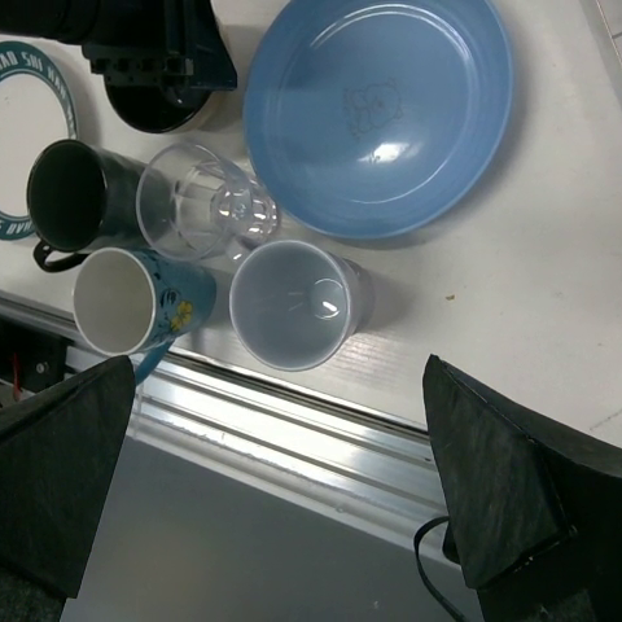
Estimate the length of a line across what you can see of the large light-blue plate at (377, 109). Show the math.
Actual span ≈ 19.5 cm
Edges: (245, 119), (507, 119)
Span in pixels = 507 - 245 = 262 px
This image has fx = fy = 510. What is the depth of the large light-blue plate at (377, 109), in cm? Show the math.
Distance = focal length · actual span / span in pixels = 510 · 19.5 / 262 = 38.0 cm
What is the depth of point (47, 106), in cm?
51.4
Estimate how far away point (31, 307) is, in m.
0.57
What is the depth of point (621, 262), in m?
0.33
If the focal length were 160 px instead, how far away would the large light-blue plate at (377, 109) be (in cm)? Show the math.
Distance = focal length · actual span / span in pixels = 160 · 19.5 / 262 = 11.9 cm
